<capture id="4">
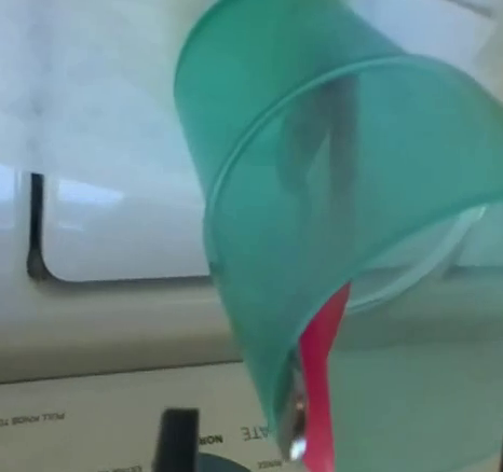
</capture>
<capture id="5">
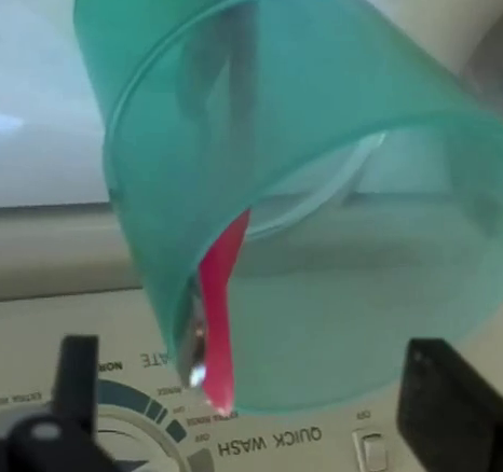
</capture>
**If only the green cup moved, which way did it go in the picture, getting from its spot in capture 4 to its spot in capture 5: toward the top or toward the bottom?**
Toward the top.

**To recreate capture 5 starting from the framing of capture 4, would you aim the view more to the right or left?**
Right.

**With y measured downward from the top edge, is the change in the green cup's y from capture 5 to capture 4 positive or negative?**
Positive.

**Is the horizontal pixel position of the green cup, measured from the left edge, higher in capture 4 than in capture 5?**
Yes.

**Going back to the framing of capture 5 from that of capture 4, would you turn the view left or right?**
Right.

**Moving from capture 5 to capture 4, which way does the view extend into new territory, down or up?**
Up.

